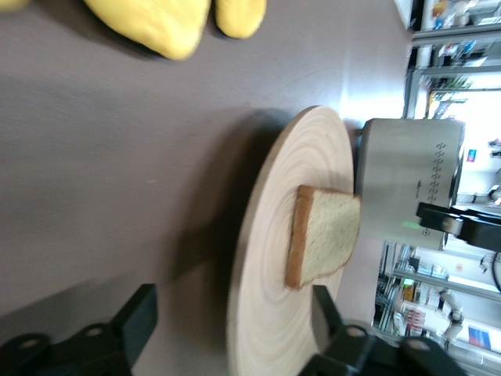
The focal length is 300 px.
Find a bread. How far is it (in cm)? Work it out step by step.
Location: (326, 226)
Edges: (318, 277), (331, 190)
Size in the image = √((331 - 318)² + (277 - 190)²) = 88 px
Actual size ≈ 9.5 cm
Distance from the camera = focal length × actual size / size in the image = 300 × 9.5 / 88 = 32.4 cm
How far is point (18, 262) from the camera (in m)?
0.122
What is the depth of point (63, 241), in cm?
13.6
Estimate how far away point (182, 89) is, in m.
0.184
